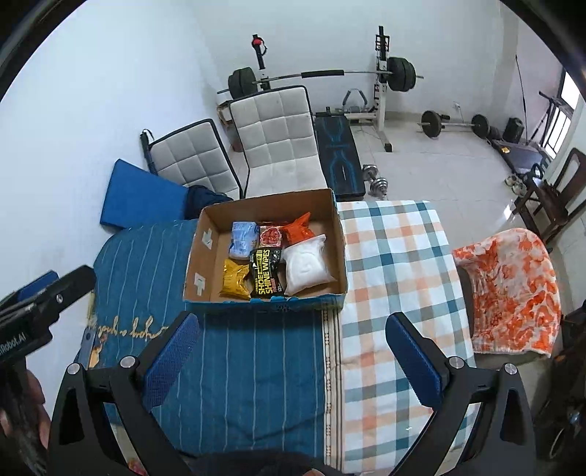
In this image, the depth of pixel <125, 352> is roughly 495 millimeters.
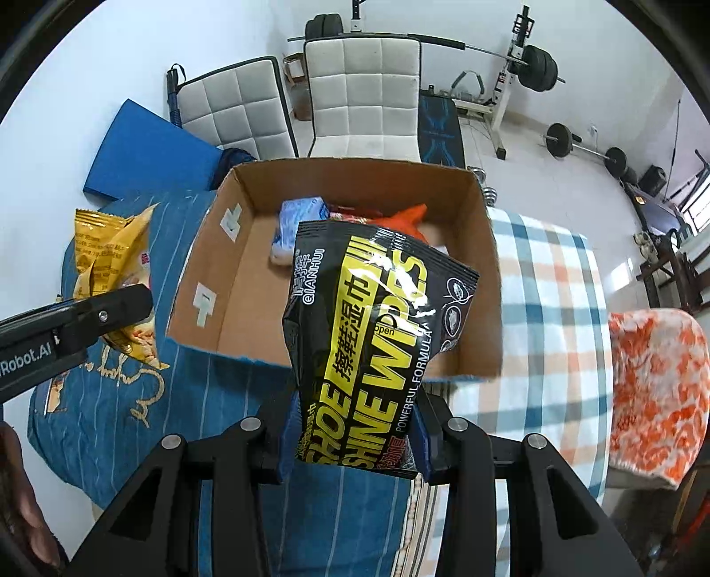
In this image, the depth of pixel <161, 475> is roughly 51 millimeters.
